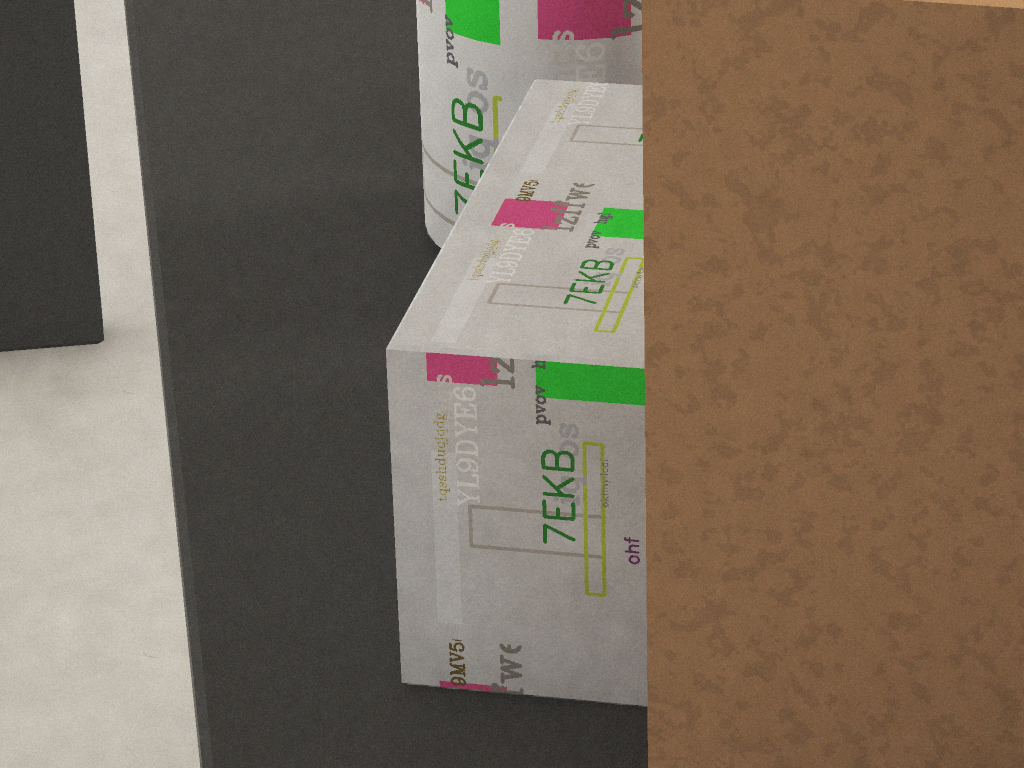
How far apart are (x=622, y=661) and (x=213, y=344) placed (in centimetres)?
18.2

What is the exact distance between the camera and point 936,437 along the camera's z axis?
0.516 meters

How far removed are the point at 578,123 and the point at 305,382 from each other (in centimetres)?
9.9

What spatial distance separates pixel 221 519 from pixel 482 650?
0.090m

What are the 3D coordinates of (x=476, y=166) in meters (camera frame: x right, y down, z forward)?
(-0.008, -0.051, 0.783)

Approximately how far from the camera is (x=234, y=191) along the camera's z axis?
85.1 centimetres

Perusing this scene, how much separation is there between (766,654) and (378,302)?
10.55 inches

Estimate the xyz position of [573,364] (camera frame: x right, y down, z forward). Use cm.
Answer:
(1.1, -0.3, 60.2)

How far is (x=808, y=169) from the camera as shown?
501 millimetres

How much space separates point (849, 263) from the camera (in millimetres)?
506

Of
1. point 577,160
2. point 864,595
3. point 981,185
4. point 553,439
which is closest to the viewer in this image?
point 981,185

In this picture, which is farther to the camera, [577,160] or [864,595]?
[577,160]

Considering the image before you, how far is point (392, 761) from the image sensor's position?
61.9cm

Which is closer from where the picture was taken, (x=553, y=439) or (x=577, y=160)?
(x=553, y=439)

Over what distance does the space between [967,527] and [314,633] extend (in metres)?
0.178

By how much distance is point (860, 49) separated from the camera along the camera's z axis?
1.609ft

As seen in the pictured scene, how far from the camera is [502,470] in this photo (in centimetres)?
61.5

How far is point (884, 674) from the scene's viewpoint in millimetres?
538

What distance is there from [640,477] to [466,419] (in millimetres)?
33

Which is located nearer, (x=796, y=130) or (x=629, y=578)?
(x=796, y=130)

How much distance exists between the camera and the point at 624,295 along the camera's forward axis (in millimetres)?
624

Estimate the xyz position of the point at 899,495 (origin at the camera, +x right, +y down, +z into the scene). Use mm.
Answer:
(60, 17, 522)

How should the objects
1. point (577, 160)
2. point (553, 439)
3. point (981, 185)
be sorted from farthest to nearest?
1. point (577, 160)
2. point (553, 439)
3. point (981, 185)
